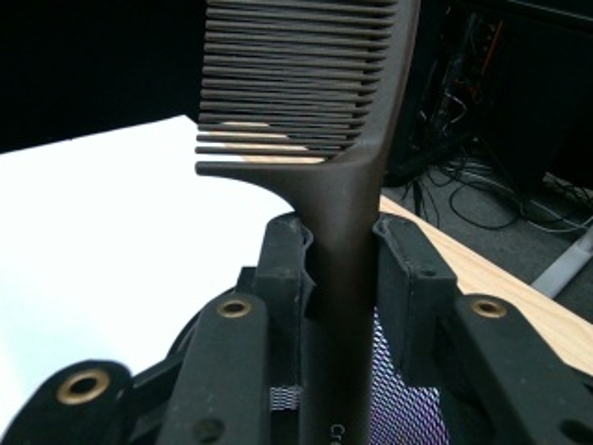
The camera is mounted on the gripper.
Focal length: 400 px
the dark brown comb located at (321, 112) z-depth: 9.6 cm
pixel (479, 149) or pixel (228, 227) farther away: pixel (479, 149)
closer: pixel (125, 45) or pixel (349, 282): pixel (349, 282)
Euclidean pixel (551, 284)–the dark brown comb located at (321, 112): 136.0 cm
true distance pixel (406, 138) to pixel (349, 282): 153.9 cm
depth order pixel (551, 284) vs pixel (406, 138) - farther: pixel (406, 138)
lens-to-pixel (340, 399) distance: 10.1 cm
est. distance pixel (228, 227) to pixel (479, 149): 178.8 cm
